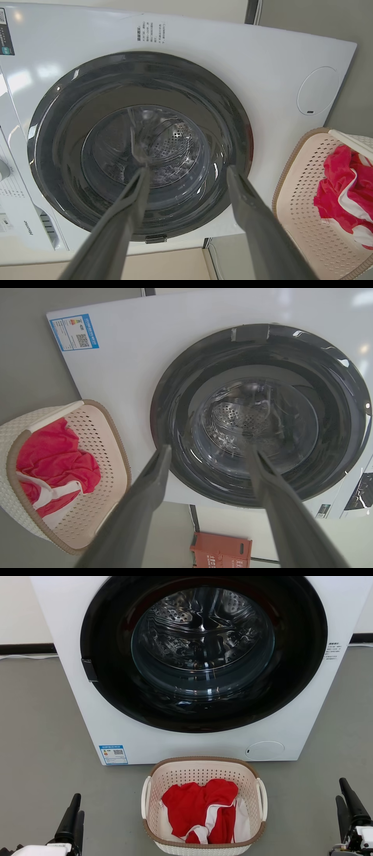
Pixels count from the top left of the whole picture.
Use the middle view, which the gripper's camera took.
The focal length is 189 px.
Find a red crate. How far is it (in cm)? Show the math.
Pixel: (221, 550)
Edges: (190, 549), (250, 549)
Size in the image = 250 − 190 = 60 px
True size ≈ 44.5 cm
Depth = focal length × true size / size in the image = 189 × 44.5 / 60 = 140.2 cm
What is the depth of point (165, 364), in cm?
40.6
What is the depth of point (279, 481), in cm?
7.7
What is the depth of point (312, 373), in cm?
34.1
